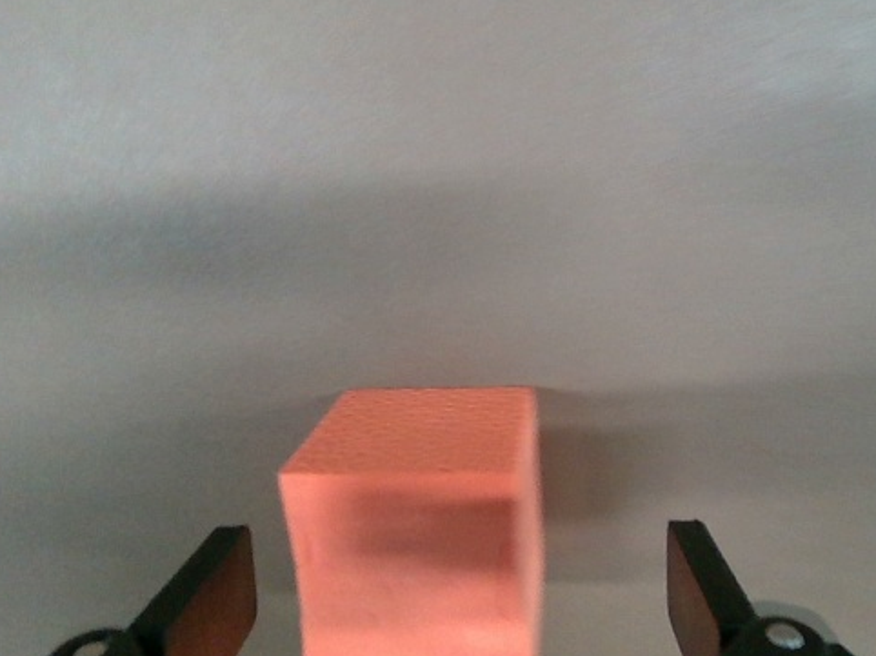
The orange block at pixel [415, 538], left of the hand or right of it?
left
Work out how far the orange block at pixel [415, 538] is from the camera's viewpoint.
I'd estimate 15.7 cm.
